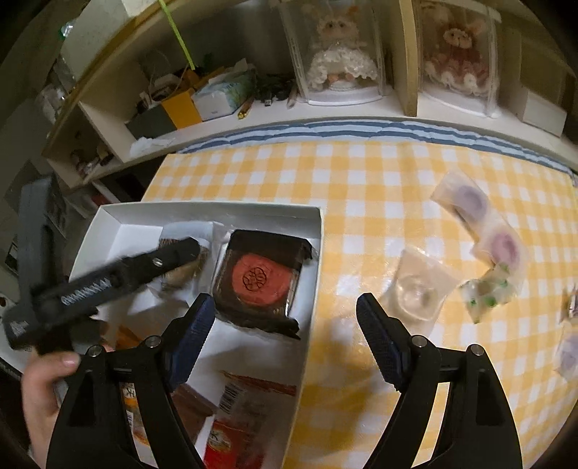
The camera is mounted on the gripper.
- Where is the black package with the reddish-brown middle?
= It is in the open white box.
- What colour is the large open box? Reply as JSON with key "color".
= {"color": "white"}
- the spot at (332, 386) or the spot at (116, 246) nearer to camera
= spot at (332, 386)
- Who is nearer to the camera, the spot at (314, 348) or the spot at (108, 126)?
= spot at (314, 348)
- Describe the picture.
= Black gripper fingers reach over a table with a yellow checked cloth, where small wrapped items lie beside an open box of packaged goods, with a shelf of ornaments behind.
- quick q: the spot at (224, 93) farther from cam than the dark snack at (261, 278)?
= yes
